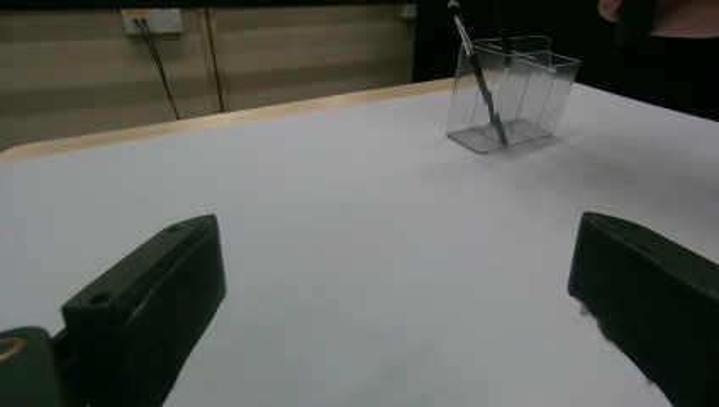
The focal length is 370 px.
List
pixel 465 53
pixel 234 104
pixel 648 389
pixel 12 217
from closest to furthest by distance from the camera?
pixel 648 389 < pixel 12 217 < pixel 465 53 < pixel 234 104

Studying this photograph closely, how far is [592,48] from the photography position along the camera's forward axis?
912 millimetres

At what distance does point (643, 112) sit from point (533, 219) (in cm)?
37.7

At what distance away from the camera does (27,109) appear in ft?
3.716

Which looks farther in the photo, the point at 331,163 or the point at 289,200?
the point at 331,163

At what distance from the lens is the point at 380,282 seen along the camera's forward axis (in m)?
0.229

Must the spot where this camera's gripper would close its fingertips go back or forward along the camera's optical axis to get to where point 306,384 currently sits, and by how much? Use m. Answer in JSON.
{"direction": "forward", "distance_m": 0.059}

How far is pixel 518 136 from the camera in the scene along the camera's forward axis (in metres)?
0.399

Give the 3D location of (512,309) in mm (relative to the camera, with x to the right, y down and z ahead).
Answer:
(90, 62, 216)

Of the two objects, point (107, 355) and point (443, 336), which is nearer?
point (107, 355)

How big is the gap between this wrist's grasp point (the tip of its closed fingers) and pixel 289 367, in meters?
0.108

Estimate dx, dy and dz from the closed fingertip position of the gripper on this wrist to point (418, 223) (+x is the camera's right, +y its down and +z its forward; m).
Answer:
(0.035, 0.007, 0.168)

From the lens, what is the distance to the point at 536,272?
24.2cm

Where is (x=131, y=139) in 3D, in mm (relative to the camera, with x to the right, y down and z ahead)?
(-265, -74, 424)

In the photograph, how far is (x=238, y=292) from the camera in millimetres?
217

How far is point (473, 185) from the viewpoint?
0.332 m

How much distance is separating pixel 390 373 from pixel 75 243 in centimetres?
22.4

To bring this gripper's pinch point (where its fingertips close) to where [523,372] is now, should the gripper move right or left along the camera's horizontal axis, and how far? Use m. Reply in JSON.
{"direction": "right", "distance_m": 0.072}

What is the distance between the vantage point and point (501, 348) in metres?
0.194

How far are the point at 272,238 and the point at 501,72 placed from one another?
0.256m

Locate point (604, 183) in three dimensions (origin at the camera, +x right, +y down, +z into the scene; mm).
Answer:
(231, -19, 346)

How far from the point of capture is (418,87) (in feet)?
2.086

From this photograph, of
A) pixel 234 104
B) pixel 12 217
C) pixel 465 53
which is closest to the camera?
pixel 12 217

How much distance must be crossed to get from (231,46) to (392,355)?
1477 mm

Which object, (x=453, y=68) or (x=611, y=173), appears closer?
(x=611, y=173)

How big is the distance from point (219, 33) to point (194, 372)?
144.4 cm

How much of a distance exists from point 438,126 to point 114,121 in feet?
4.227
